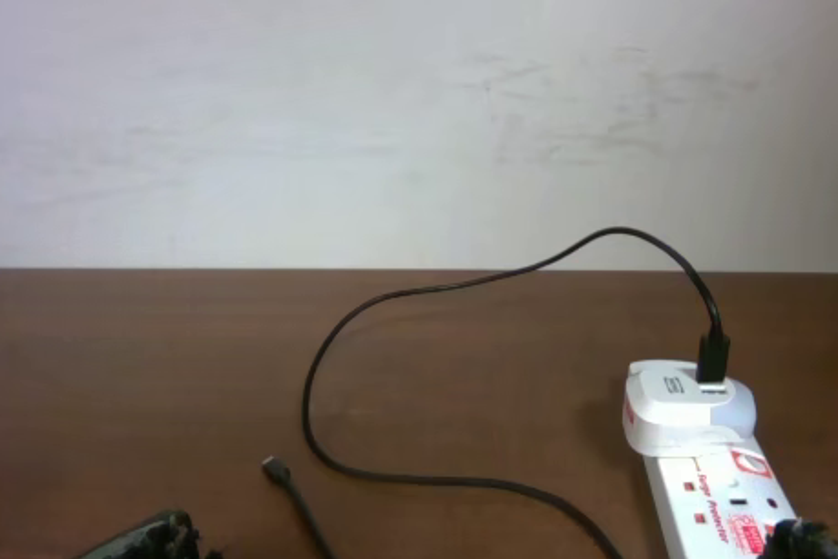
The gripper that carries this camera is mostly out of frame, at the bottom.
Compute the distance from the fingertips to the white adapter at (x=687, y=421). 248 millimeters
